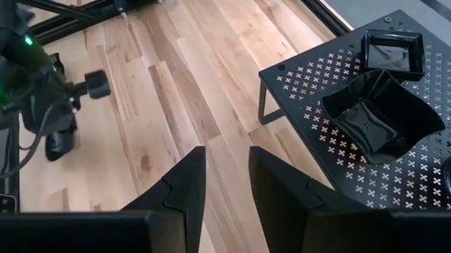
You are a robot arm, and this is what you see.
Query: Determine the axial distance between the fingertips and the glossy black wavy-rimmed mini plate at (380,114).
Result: about 7 in
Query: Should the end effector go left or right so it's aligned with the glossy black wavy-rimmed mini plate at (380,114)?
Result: right
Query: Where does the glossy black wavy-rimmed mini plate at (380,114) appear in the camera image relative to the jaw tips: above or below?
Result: above
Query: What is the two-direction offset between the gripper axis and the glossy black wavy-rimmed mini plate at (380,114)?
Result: right: 7 in / down: 2 in
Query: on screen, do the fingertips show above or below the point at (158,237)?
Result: above
